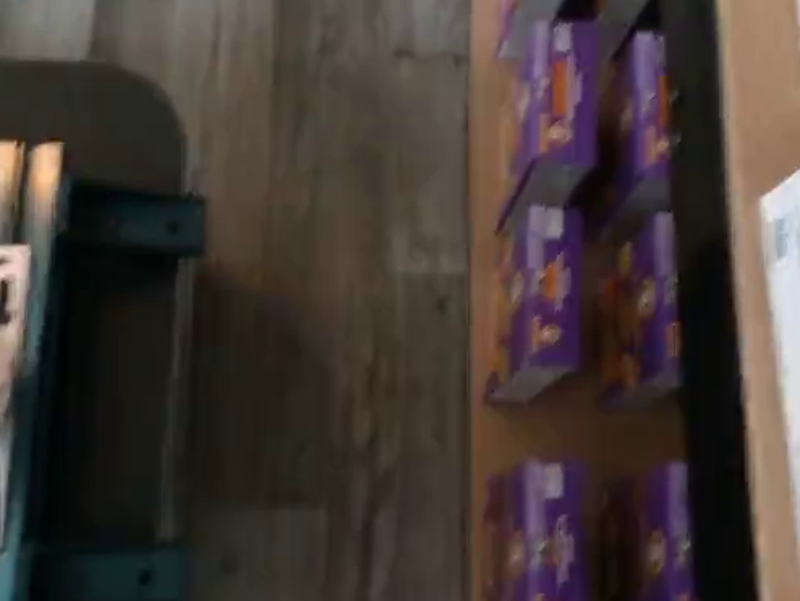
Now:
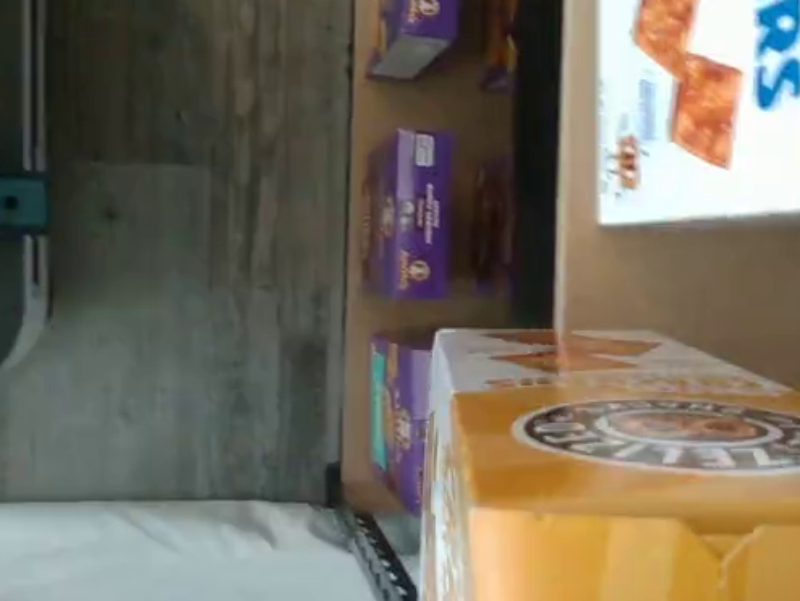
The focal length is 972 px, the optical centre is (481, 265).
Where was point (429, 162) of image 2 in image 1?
[559, 493]
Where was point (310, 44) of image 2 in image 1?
[426, 373]
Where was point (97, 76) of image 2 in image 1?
[224, 420]
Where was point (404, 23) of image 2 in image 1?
[527, 355]
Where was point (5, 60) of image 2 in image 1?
[150, 423]
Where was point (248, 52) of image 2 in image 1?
[367, 386]
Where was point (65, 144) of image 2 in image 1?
[190, 490]
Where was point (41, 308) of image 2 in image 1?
out of view
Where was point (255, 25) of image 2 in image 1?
[373, 359]
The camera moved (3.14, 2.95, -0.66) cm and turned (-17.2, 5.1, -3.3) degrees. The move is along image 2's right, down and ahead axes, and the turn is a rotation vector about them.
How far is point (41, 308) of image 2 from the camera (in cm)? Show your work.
In image 1: out of view, so can't triangulate
Estimated depth ≈ 75.2 cm
